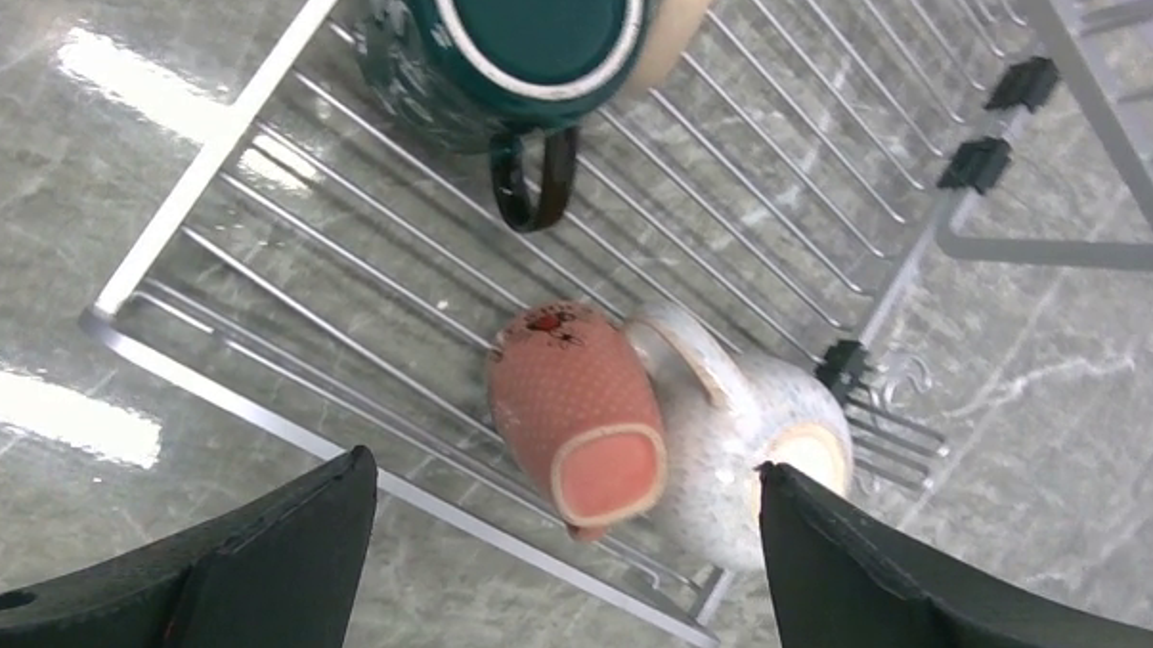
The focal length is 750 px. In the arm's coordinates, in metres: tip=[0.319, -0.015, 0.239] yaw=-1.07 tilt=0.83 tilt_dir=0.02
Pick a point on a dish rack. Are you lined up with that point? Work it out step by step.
Dish rack: at (324, 276)
Where the gripper would land if lowered vertically: (367, 348)
Error right in the image ≈ -0.017 m
Error up in the image ≈ 0.034 m
Image right, in the arm's axes = (cos(yaw), sin(yaw)) = (cos(-1.07), sin(-1.07)) = (0.480, -0.877)
Image up, in the arm's axes = (-sin(yaw), cos(yaw)) = (0.877, 0.480)
Move = error right × image right + error up × image up = -0.017 × (0.480, -0.877) + 0.034 × (0.877, 0.480) = (0.022, 0.031) m
Target = tip + move = (0.319, -0.015) + (0.022, 0.031) = (0.341, 0.016) m
Length of the move = √(0.022² + 0.031²) = 0.038 m
Lined up (within 0.02 m)? 0.038 ≥ 0.02, so no
